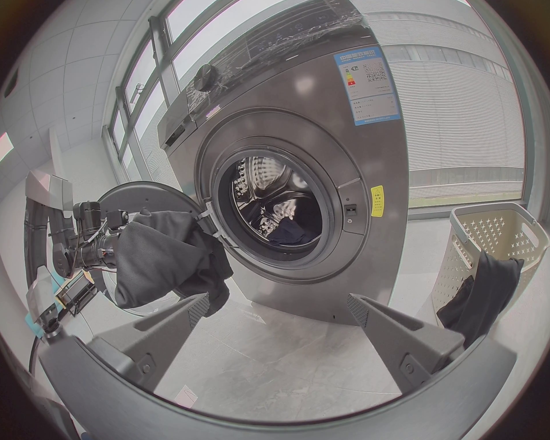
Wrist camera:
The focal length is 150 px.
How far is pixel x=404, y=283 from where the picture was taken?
18.8 in.

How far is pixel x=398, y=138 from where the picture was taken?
6.1 in.

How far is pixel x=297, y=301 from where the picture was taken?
18.8 in.

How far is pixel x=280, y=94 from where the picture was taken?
7.6 in.

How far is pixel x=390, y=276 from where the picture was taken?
10.6 in.

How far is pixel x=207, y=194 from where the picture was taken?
16.3 in.

